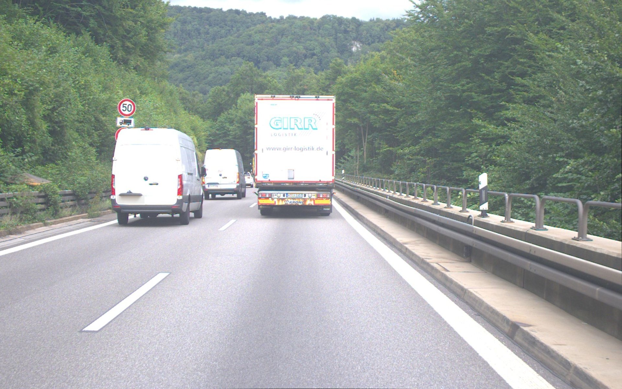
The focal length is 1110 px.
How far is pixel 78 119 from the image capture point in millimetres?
37768

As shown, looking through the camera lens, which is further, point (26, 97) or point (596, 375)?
point (26, 97)

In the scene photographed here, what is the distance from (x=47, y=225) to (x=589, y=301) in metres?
19.5

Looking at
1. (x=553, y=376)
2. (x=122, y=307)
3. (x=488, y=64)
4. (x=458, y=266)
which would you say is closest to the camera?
(x=553, y=376)

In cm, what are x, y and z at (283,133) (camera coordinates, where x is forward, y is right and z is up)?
(3441, -78, 176)

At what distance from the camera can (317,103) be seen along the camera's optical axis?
34379 mm

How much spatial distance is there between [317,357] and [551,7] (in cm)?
4163

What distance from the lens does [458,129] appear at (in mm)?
58421

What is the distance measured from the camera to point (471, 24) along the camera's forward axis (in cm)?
5574

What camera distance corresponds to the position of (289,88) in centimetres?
3436

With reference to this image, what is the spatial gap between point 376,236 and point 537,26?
28.2 metres

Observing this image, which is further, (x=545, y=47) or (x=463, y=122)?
(x=463, y=122)

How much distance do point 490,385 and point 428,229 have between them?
1683 cm

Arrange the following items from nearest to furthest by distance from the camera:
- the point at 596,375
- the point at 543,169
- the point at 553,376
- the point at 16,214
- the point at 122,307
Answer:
the point at 596,375
the point at 553,376
the point at 122,307
the point at 16,214
the point at 543,169

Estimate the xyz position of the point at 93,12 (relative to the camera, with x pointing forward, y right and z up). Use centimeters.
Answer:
(7719, -1497, 1230)

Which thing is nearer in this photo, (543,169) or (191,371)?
(191,371)

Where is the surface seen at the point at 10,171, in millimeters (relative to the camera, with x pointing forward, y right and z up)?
(28582, -7691, 490)

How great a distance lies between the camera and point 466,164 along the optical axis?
63.4 m

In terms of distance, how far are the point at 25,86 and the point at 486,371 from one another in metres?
23.1

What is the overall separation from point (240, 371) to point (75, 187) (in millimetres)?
25311

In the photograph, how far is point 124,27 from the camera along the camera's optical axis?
79.3 meters

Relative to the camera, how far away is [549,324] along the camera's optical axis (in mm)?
10407

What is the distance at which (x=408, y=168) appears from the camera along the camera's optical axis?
245 ft
